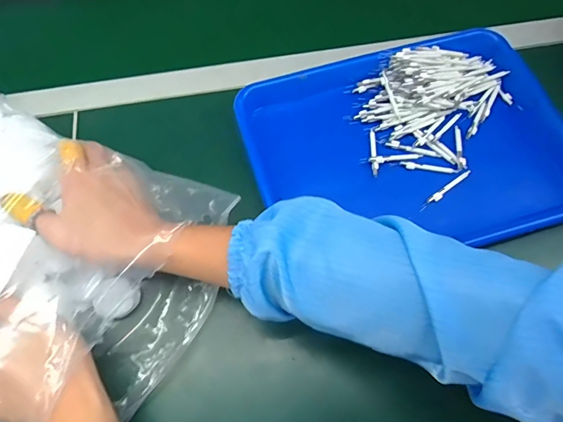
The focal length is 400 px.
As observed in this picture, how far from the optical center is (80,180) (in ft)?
1.104

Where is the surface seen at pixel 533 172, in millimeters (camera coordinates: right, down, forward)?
(256, -39, 408)

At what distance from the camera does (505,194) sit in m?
0.412

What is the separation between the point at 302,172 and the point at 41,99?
13.02 inches

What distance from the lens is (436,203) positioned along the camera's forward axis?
407 mm

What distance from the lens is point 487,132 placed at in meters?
0.433

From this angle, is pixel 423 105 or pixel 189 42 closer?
pixel 423 105

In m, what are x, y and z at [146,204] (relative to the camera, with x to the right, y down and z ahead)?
(-0.116, -0.006, 0.340)

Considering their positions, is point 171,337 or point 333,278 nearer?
point 333,278

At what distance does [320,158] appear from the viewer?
1.392 ft

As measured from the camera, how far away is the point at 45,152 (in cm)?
37.9

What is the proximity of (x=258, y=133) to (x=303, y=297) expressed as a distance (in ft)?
0.684

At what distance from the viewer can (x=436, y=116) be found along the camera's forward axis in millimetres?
438

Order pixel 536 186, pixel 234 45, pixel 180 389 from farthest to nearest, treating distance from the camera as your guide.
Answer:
1. pixel 234 45
2. pixel 536 186
3. pixel 180 389

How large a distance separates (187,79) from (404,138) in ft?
0.901

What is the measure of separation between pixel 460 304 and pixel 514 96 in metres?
0.321

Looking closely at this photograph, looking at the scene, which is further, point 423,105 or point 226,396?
point 423,105

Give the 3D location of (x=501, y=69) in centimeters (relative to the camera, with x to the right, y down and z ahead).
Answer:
(24.8, -15.9, 45.1)

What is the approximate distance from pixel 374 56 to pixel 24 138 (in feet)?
1.240

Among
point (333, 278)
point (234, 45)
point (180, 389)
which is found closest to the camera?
point (333, 278)

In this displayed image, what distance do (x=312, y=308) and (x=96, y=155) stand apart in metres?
0.250

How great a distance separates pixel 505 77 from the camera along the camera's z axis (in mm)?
447

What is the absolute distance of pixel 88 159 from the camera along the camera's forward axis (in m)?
0.363
